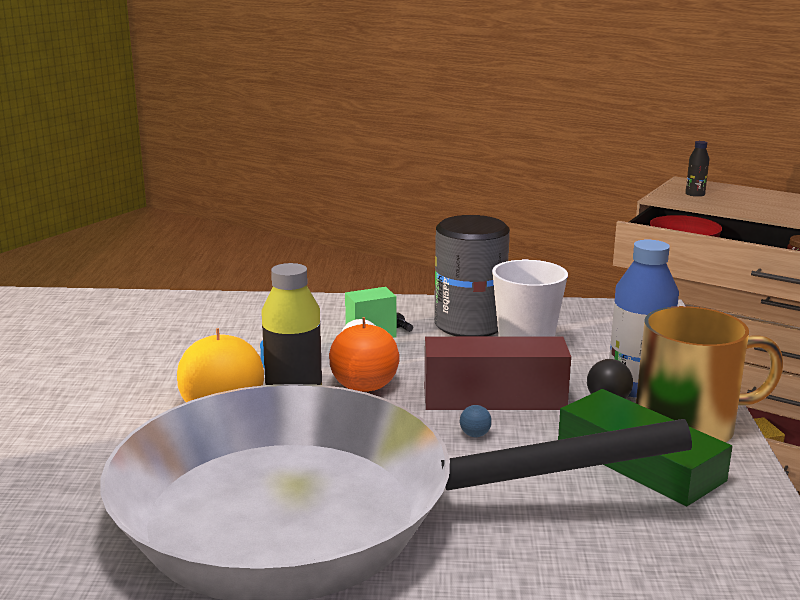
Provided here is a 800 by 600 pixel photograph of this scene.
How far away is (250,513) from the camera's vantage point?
0.698m

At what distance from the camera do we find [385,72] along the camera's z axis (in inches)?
142.16

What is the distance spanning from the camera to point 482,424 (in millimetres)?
793

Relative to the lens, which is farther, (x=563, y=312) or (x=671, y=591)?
(x=563, y=312)

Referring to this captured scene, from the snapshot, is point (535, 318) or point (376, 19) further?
point (376, 19)

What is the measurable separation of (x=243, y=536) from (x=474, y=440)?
218mm

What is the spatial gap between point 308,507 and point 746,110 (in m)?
2.624

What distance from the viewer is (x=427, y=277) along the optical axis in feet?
12.046

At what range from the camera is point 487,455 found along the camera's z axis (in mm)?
685

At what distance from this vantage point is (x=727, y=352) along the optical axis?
2.505 ft

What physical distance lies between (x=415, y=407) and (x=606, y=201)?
101.47 inches

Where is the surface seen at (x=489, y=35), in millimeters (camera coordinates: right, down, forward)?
(305, -902, 3342)

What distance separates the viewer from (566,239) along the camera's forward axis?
3.428 meters

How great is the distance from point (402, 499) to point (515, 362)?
17.9 centimetres

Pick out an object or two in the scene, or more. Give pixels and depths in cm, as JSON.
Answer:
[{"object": "block", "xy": [372, 307], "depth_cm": 97.2}]

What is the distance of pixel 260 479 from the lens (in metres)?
0.739

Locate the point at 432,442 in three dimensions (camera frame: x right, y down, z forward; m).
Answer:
(0.024, 0.104, 0.719)

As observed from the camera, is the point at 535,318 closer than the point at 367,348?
No
